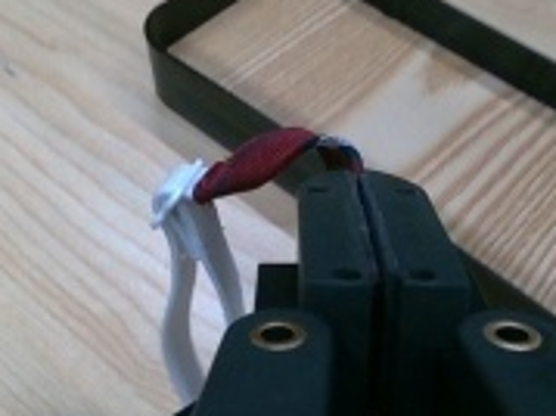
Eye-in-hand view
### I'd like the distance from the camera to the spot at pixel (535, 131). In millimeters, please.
252

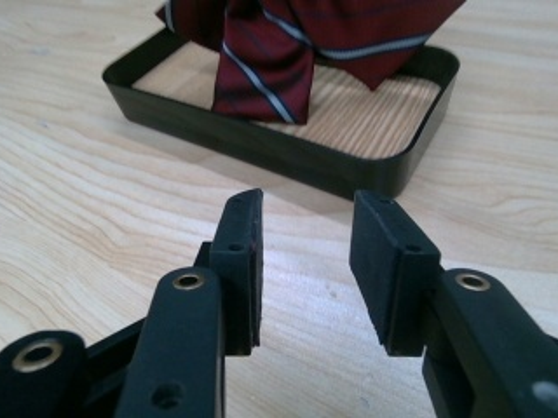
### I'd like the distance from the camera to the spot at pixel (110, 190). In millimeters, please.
213

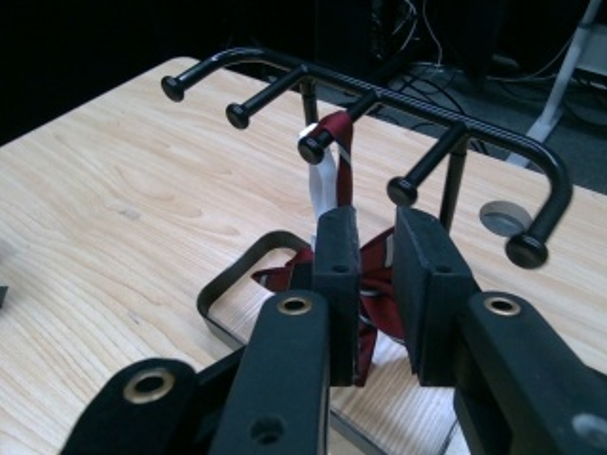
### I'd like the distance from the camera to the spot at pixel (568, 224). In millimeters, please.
367

